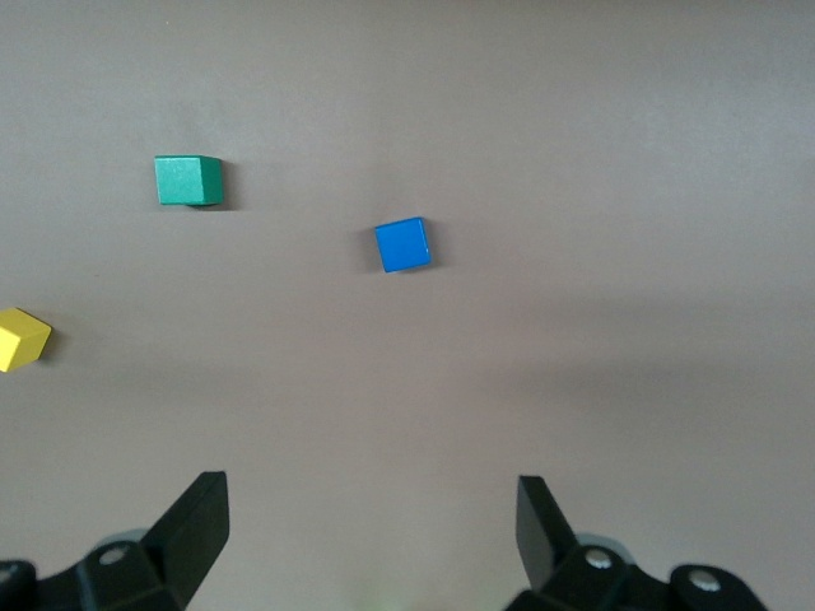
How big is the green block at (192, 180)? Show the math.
Real size ≈ 6.4 cm
Opposite edges: (157, 180), (222, 180)
Size in the image = 222 − 157 = 65 px
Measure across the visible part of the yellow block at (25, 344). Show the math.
Real size ≈ 6.2 cm
Opposite edges: (25, 312), (25, 364)
Size in the image = 364 − 312 = 52 px
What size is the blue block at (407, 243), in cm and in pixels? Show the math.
Real size ≈ 4.9 cm
Opposite edges: (380, 250), (426, 239)
Size in the image = √((426 − 380)² + (250 − 239)²) = 47 px
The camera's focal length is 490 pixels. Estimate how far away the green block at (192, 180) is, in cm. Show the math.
Distance from the camera = focal length × real size / size in the image = 490 × 6.4 / 65 = 48.2 cm
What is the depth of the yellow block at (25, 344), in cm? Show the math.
Distance from the camera = focal length × real size / size in the image = 490 × 6.2 / 52 = 58.4 cm
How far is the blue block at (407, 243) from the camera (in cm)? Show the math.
Distance from the camera = focal length × real size / size in the image = 490 × 4.9 / 47 = 51.1 cm
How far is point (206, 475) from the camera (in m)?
0.151
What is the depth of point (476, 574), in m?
0.656
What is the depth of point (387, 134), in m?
0.536
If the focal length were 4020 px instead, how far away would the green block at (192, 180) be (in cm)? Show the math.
Distance from the camera = focal length × real size / size in the image = 4020 × 6.4 / 65 = 395.8 cm
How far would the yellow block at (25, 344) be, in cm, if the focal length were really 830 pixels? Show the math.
Distance from the camera = focal length × real size / size in the image = 830 × 6.2 / 52 = 99.0 cm
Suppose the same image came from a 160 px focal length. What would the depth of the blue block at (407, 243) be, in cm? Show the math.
Distance from the camera = focal length × real size / size in the image = 160 × 4.9 / 47 = 16.7 cm
